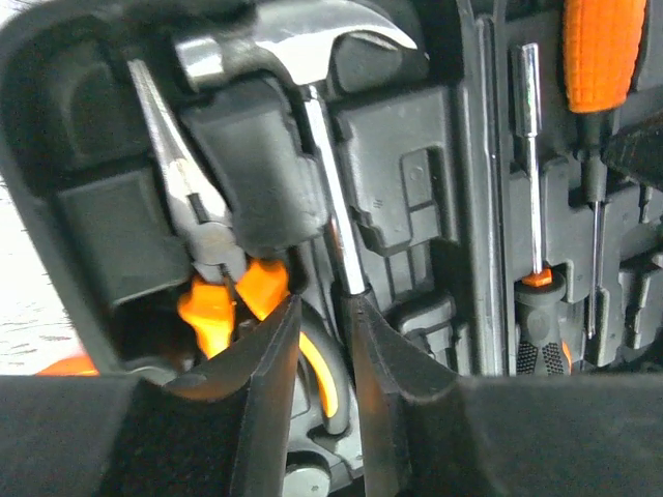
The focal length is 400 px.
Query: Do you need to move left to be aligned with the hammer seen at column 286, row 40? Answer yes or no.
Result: yes
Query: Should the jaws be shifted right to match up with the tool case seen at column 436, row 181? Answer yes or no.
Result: yes
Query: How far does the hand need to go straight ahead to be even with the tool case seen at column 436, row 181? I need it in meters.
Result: Roughly 0.041 meters ahead of the tips.
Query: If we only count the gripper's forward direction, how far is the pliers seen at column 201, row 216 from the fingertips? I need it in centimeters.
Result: It's 1.4 centimeters.
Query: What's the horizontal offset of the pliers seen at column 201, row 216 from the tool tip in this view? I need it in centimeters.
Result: Close to 4.0 centimeters to the left.
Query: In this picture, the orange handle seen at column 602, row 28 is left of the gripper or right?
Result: right
